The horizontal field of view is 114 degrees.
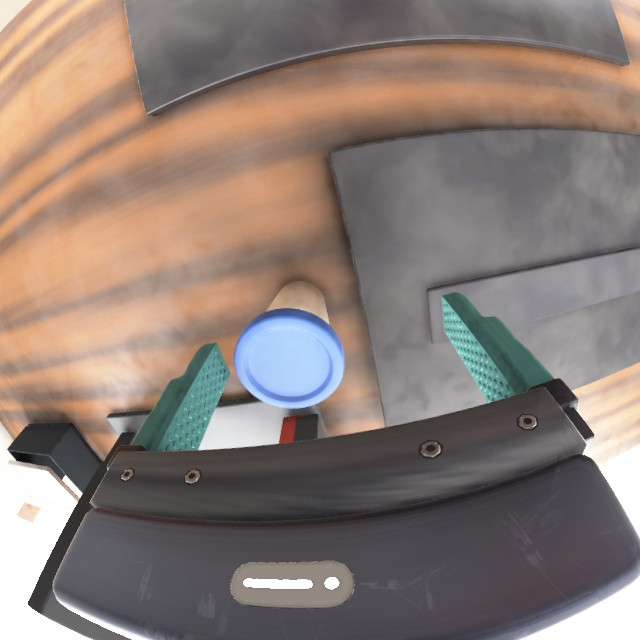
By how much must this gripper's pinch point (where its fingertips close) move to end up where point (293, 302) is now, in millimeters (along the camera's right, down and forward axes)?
(-18, -17, 11)

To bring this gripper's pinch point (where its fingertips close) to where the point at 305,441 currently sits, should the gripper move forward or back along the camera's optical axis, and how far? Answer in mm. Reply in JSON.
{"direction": "back", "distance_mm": 87}

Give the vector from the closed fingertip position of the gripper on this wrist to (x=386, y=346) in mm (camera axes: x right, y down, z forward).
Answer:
(39, 9, 54)

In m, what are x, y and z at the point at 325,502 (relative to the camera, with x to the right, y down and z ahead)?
(0.001, 0.032, 0.050)

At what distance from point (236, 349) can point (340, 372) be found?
1.94 inches

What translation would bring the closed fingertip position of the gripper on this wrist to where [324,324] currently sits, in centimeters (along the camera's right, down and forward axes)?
(-0.3, -0.6, -1.1)

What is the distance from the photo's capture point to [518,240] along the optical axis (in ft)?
0.562

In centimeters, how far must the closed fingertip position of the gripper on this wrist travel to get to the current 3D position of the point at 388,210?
7.9

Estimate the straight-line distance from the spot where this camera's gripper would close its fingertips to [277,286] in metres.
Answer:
0.073

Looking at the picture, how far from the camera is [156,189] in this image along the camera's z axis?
181mm

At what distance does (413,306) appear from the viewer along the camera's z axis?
0.194 meters

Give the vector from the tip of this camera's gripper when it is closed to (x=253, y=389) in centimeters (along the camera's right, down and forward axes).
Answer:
(-3.7, 2.6, 0.1)

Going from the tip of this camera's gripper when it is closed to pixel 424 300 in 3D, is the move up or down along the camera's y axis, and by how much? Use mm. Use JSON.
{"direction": "up", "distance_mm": 20}

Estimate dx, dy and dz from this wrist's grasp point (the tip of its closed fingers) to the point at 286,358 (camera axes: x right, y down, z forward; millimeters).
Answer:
(-20, 9, -6)

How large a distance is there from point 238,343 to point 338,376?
0.160 ft

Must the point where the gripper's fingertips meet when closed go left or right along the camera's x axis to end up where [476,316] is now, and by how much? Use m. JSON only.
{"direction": "right", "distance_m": 0.057}

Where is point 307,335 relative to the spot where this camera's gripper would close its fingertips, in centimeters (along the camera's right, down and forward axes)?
(-1.0, -0.1, -1.1)

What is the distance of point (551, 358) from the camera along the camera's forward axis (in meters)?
0.209

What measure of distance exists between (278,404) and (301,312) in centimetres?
5.0

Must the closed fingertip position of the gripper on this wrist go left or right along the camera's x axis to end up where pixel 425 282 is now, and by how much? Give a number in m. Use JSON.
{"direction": "right", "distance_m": 0.060}
